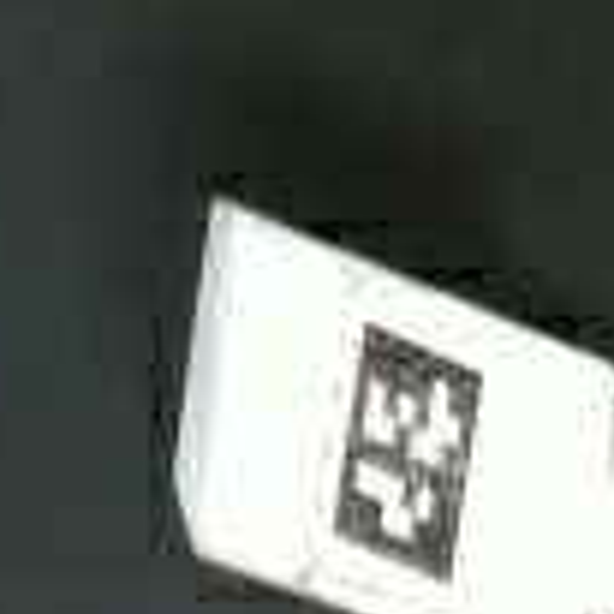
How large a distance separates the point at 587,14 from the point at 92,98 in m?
0.094

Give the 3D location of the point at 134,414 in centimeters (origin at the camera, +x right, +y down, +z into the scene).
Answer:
(-3.1, 1.1, 16.9)

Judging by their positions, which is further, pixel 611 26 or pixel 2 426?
pixel 611 26

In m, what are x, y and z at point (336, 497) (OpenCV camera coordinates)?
(0.005, 0.017, 0.149)

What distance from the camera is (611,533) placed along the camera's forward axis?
0.166 metres

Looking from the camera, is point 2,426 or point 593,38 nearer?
point 2,426

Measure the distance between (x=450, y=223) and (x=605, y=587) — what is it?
0.149 ft

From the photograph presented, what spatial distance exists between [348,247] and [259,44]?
0.089 ft

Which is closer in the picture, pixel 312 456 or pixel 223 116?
pixel 312 456

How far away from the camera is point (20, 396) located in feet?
0.538

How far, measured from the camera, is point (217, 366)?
14.7 cm

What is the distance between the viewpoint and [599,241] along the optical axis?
19.0 centimetres

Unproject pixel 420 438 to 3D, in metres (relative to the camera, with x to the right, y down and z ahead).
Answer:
(0.018, 0.012, 0.152)

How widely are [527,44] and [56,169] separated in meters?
0.089

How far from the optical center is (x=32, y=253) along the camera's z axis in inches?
6.40

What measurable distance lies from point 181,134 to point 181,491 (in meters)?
0.036

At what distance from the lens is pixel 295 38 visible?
17.2cm

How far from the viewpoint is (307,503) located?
14.7 cm

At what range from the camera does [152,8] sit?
16.5 centimetres

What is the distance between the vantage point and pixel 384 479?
0.494ft

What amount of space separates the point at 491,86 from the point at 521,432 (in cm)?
4.4
